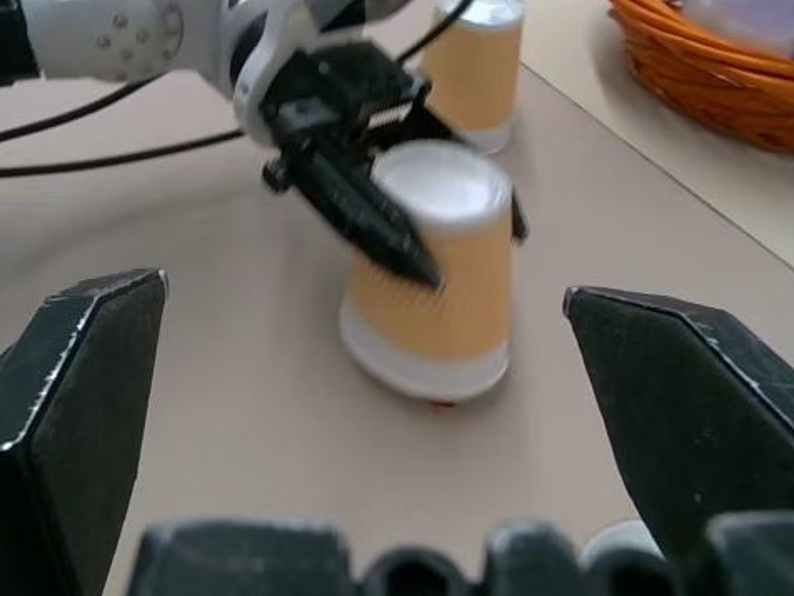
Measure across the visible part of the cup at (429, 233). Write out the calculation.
Actual size ≈ 10.8 cm
Edge pixels: (421, 398), (435, 140)
Size in pixels = √((435 - 421)² + (398 - 140)²) = 258 px
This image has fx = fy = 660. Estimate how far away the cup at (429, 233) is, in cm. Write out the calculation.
Depth = focal length · actual size / size in pixels = 660 · 10.8 / 258 = 27.6 cm
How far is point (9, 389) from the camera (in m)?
0.063
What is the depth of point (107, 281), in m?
0.087
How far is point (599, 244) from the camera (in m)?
0.362
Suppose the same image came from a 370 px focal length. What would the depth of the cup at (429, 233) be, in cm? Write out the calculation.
Depth = focal length · actual size / size in pixels = 370 · 10.8 / 258 = 15.5 cm
